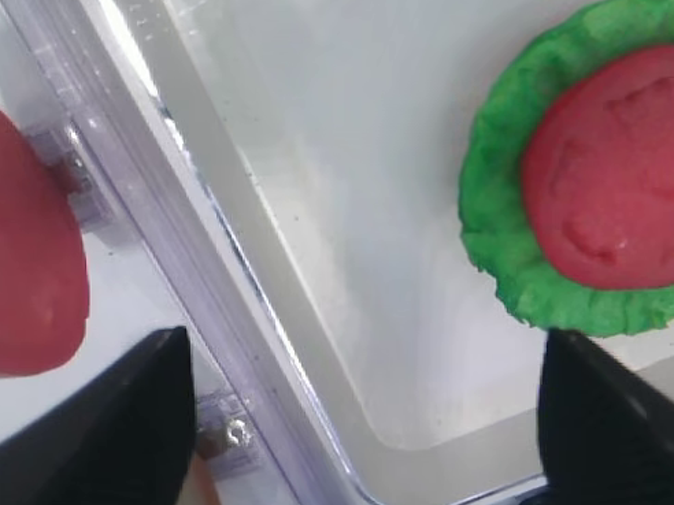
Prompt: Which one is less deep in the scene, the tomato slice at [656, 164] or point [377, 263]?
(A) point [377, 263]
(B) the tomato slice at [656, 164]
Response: (B)

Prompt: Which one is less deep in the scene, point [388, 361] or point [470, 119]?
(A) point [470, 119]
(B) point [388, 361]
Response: (A)

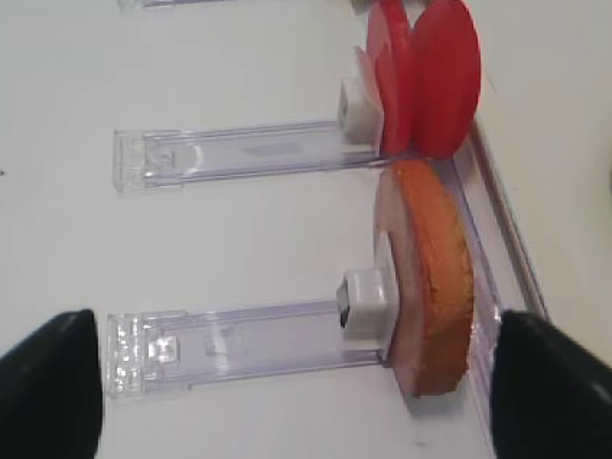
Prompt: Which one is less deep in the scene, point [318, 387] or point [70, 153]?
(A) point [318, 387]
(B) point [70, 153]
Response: (A)

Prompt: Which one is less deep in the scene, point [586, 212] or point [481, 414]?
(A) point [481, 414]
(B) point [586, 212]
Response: (A)

